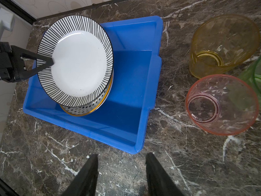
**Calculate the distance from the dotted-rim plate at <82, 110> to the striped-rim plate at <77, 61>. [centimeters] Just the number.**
12.4

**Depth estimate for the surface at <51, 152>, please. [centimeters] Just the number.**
36.5

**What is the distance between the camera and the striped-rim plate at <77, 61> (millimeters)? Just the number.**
282

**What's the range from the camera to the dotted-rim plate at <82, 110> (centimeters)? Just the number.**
28.9

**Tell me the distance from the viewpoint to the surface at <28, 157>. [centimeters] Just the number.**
39.6

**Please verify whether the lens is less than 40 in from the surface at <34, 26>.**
yes

